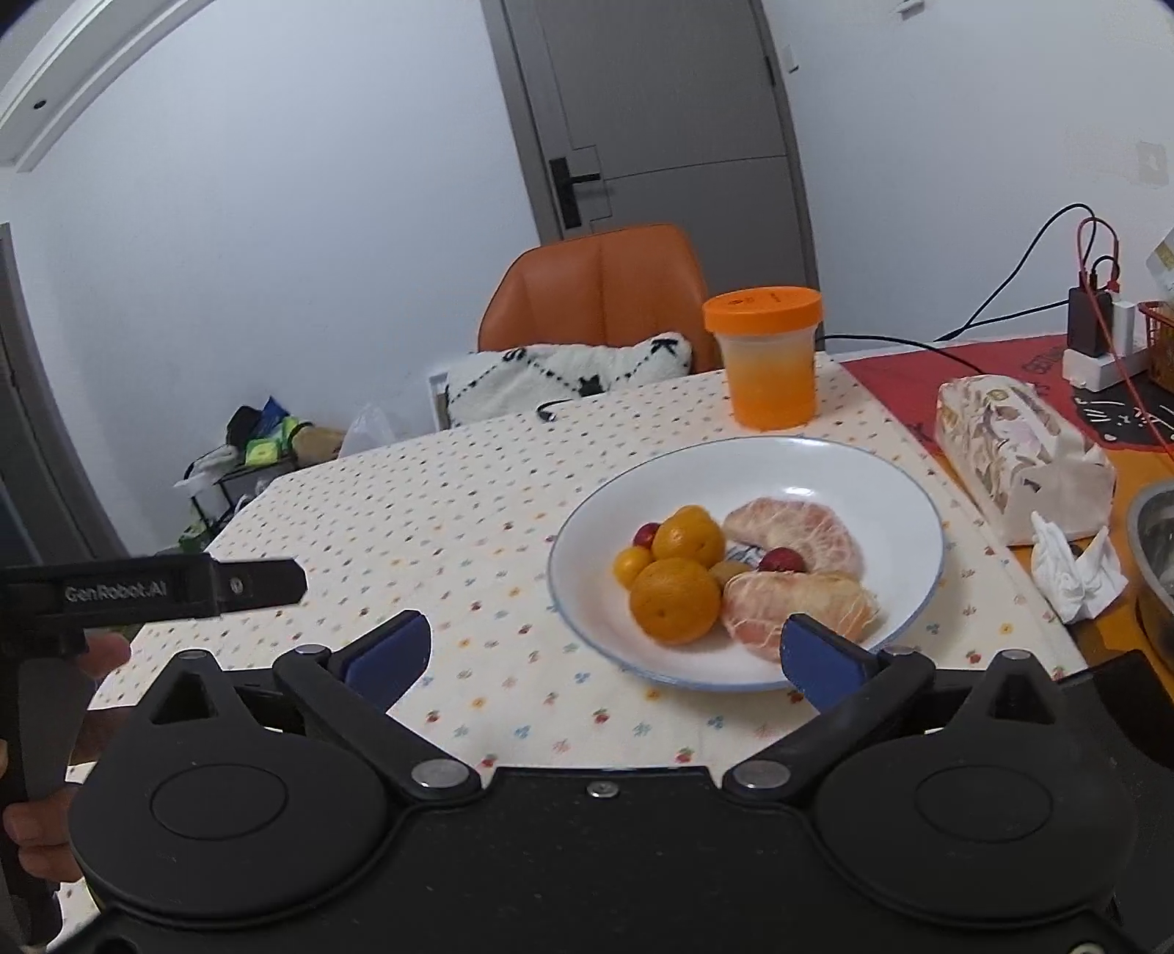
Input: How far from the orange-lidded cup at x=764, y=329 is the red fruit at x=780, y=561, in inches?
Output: 8.4 inches
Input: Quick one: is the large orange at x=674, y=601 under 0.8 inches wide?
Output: nope
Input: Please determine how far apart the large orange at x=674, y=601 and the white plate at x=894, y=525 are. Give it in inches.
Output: 5.2 inches
